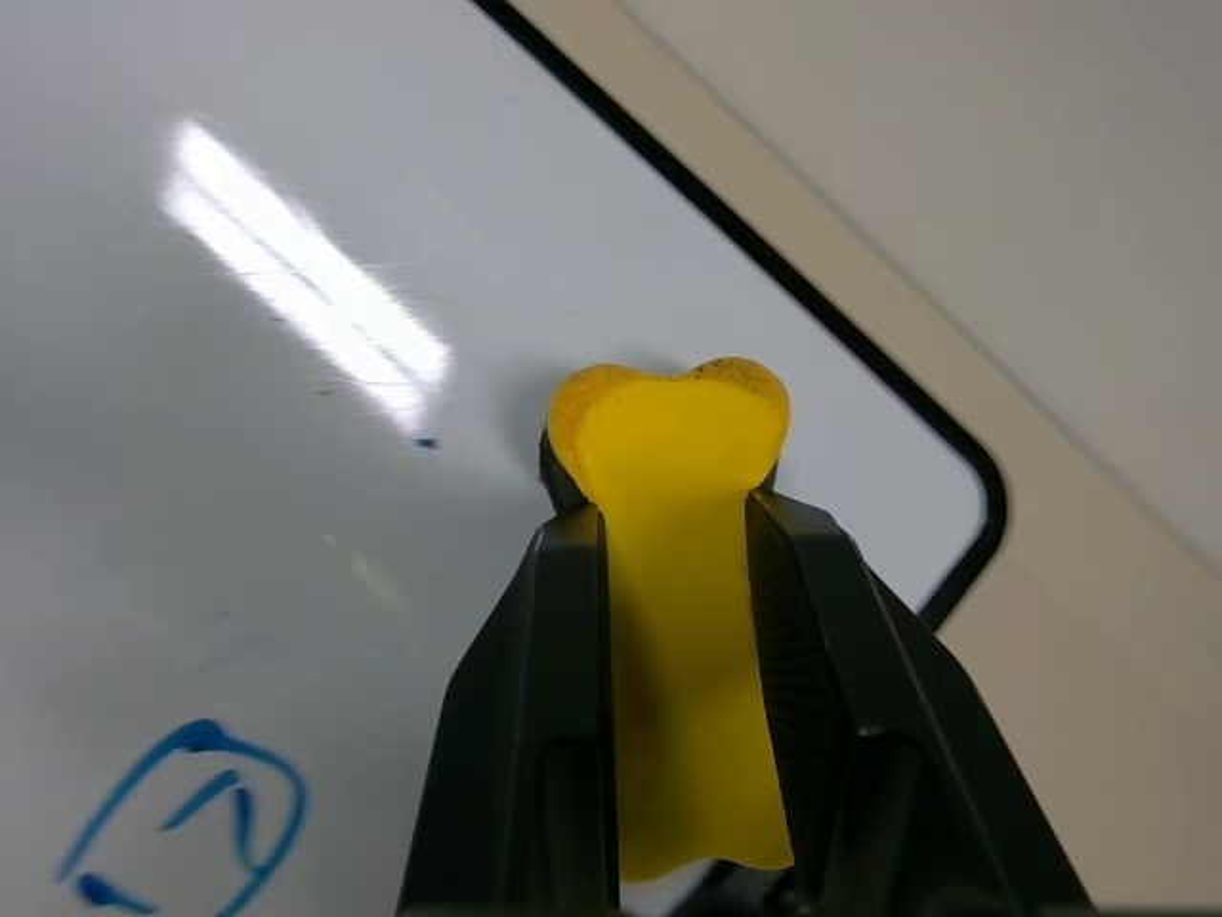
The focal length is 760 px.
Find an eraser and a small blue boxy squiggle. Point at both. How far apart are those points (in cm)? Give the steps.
Eraser: at (669, 574), depth ≈ 10.0 cm
Small blue boxy squiggle: at (182, 814), depth ≈ 11.7 cm
Difference in the image plane ≈ 8.5 cm
Depth difference = 11.7 − 10.0 = 1.7 cm
Total distance = √(difference in the image plane² + depth difference²) = √(8.5² + 1.7²) = 8.7 cm
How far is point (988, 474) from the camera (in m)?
0.15
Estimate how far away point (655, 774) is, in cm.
9.3
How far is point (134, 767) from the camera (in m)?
0.12
